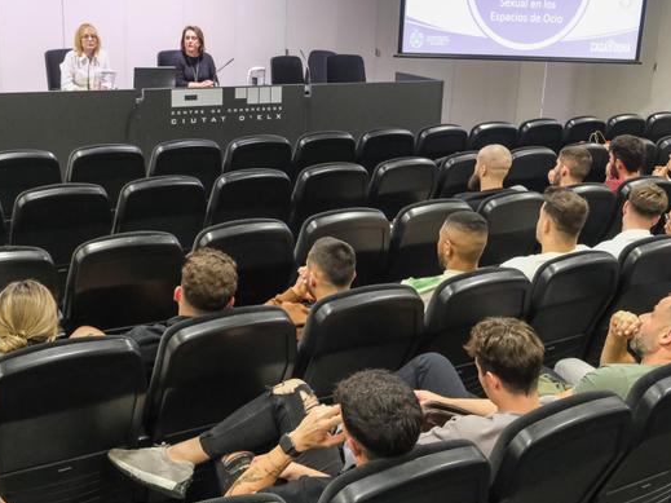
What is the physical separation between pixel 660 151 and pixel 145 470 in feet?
18.2

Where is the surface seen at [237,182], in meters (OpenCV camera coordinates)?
(-0.54, -0.38, 4.51)

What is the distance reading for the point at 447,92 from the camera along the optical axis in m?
11.3

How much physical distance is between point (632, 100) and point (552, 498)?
10.1 m

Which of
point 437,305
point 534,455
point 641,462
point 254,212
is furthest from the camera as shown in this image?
point 254,212

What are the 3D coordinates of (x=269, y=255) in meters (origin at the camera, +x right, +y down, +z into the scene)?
(-0.29, 0.02, 3.65)

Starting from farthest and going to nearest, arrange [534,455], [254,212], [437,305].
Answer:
[254,212] > [437,305] > [534,455]

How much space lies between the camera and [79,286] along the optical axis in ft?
10.6

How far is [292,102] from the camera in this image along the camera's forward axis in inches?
285

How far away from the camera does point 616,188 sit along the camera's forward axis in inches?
215

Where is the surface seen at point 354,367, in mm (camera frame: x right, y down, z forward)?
(69, 415, 2903)

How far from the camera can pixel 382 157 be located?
6.29 metres

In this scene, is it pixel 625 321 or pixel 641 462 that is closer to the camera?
pixel 641 462

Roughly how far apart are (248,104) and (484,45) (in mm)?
3412

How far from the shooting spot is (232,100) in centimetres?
688

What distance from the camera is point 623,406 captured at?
2.06 meters

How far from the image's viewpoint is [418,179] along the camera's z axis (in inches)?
207

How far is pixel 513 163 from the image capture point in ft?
18.8

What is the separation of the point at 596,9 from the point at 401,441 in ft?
28.4

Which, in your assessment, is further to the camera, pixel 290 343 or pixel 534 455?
pixel 290 343

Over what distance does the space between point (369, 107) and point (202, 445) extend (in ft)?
18.6

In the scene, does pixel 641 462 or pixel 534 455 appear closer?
pixel 534 455

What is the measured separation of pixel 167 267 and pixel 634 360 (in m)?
1.94
